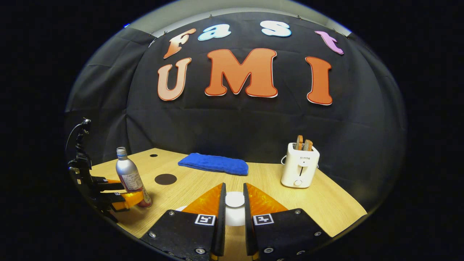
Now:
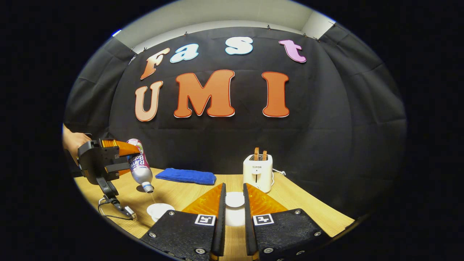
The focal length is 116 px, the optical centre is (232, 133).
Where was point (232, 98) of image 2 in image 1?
[274, 78]
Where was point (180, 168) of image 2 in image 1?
[207, 154]
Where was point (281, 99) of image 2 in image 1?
[325, 86]
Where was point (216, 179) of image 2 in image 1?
[248, 169]
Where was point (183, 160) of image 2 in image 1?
[212, 144]
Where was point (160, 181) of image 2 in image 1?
[183, 169]
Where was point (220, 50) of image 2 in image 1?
[255, 30]
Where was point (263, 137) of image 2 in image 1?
[305, 124]
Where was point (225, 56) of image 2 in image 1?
[263, 36]
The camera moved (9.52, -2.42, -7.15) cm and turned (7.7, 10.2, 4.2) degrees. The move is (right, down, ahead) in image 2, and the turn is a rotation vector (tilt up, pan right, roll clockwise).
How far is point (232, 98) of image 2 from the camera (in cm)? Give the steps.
Match in image 1: (274, 78)
Lens distortion: too large to triangulate
Depth: about 60.7 cm
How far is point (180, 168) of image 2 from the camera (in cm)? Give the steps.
Match in image 1: (207, 154)
Lens distortion: too large to triangulate
Depth: about 68.1 cm
